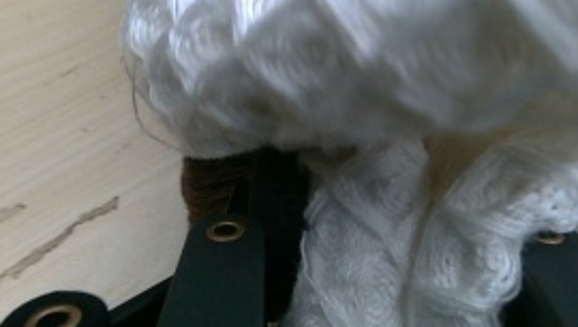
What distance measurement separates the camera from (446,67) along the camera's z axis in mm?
52

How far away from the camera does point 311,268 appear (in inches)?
2.91

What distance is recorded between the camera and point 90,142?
0.219 meters

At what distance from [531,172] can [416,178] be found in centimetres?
1.6

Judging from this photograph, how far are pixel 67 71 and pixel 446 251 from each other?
230mm

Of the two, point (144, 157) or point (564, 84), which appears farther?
point (144, 157)

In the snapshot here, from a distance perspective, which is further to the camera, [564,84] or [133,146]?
[133,146]

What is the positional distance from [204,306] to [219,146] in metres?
0.023

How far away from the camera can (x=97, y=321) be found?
0.202 feet

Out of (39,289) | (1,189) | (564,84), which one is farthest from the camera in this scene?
(1,189)

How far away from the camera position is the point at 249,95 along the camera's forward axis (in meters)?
0.061

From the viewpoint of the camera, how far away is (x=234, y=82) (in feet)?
0.198

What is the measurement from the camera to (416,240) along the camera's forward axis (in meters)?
0.070

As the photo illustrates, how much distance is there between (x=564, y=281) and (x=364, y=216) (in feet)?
0.093

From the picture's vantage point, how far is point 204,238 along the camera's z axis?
0.240ft

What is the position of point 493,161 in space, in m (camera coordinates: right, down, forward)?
(0.028, 0.000, 0.062)

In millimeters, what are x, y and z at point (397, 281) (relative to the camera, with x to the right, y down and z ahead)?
(16, 18, 71)
